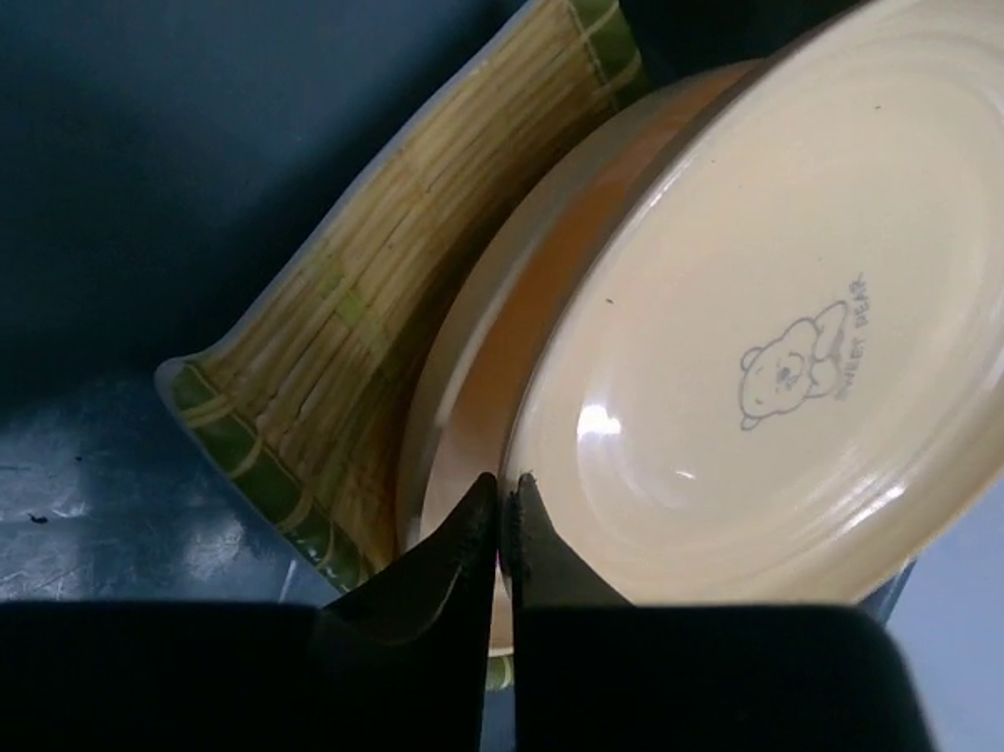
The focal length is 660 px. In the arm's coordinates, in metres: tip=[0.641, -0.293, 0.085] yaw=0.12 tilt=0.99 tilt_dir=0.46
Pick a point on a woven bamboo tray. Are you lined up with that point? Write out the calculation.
Woven bamboo tray: pixel (294, 401)
Spot straight below the gripper: (479, 467)
Offset right in the picture ~ -0.031 m
Offset up in the picture ~ 0.028 m
Picture right, in the arm's axes = (cos(yaw), sin(yaw)) = (cos(0.12), sin(0.12)) = (0.993, 0.120)
Picture up, in the arm's axes = (-sin(yaw), cos(yaw)) = (-0.120, 0.993)
Move = offset right * picture right + offset up * picture up = -0.031 * (0.993, 0.120) + 0.028 * (-0.120, 0.993) = (-0.034, 0.024) m
New position = tip + move = (0.641, -0.293) + (-0.034, 0.024) = (0.607, -0.269) m
Length of the move = sqrt((-0.034)**2 + 0.024**2) = 0.042 m
Lined up (within 0.02 m)? 0.042 >= 0.02, so no
